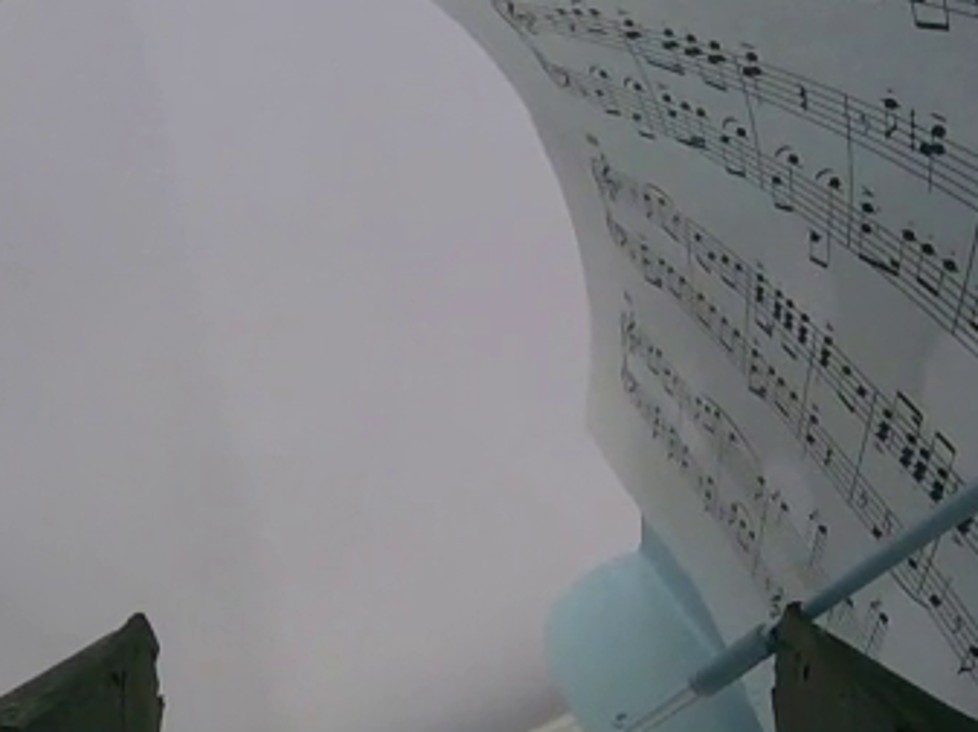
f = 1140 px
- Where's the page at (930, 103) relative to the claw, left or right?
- right
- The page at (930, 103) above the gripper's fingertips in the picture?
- yes
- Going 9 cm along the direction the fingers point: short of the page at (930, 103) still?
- no
